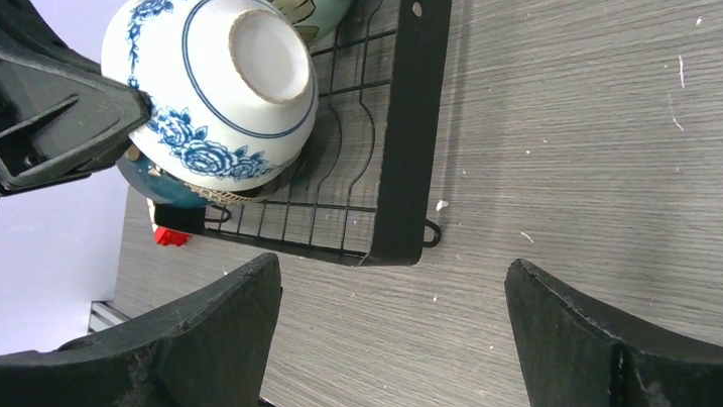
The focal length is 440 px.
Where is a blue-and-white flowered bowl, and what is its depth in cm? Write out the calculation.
Pixel: (203, 46)
Edges: (152, 111), (303, 44)
Span in pixels = √((303 - 152)² + (111 - 44)²) = 165 px
Physical span ≈ 8.2 cm
Distance from the camera = focal length × physical span / span in pixels = 440 × 8.2 / 165 = 21.9 cm
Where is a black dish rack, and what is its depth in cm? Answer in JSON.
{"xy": [345, 218], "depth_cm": 35.1}
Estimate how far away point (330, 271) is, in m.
0.361
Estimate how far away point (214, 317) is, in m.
0.096
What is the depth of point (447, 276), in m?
0.288
